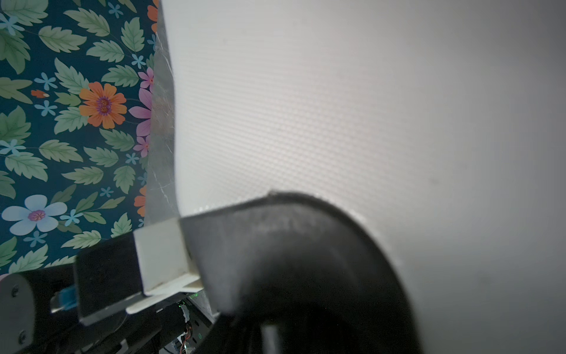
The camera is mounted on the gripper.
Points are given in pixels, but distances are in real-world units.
Tell me the distance between the point at (x=108, y=277) and the point at (x=93, y=128). No need to be exact. Answer: 59 centimetres
Which is further off, the point at (x=93, y=128) or the point at (x=95, y=301)? Answer: The point at (x=93, y=128)
Along the viewing direction, how far away is the point at (x=105, y=127)? No need to be exact. Answer: 50 centimetres
